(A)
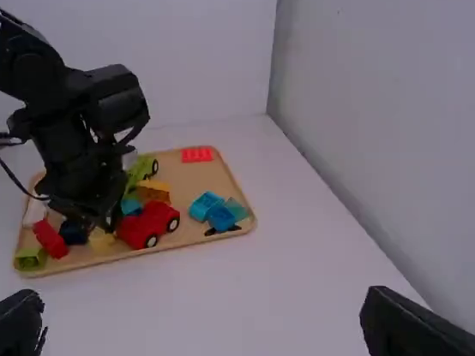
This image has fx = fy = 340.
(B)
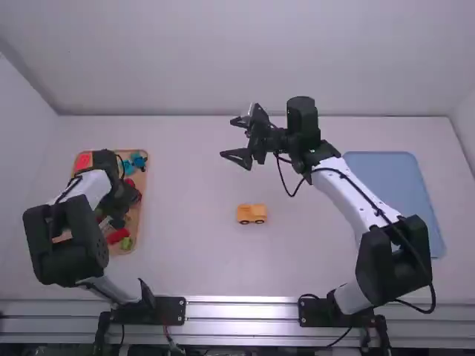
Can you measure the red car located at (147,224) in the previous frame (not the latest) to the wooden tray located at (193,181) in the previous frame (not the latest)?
~16.3 cm.
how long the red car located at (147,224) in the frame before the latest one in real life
~9.3 cm.
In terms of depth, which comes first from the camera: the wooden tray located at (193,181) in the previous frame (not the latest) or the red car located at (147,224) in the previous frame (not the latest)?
The red car.
